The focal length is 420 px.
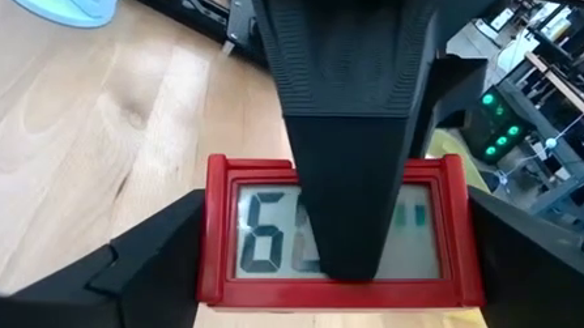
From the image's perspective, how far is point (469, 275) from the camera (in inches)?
3.61

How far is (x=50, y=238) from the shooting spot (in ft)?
0.863

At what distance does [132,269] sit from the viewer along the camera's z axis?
0.067 meters

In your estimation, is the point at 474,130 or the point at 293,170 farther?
the point at 474,130

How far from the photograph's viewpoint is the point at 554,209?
129.70 inches

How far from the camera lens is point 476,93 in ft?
0.496

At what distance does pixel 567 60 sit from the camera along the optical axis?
11.939 ft

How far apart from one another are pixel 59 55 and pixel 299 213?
1.175 feet

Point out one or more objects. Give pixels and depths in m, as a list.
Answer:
- small red-framed digital clock (263,235): 0.100 m

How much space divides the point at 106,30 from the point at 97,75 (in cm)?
8.0

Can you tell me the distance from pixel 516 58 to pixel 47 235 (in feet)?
15.160

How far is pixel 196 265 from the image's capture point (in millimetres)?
92

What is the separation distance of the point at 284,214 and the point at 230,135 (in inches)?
13.32

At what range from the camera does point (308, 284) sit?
0.095 m

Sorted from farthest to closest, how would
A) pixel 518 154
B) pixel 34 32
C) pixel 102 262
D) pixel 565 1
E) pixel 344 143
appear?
pixel 518 154
pixel 34 32
pixel 565 1
pixel 344 143
pixel 102 262

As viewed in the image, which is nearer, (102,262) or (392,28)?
(102,262)

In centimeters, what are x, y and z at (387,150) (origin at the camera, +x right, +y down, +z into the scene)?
(2.0, -0.3, 8.7)

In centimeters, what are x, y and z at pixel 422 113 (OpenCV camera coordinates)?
(4.1, -1.6, 13.3)
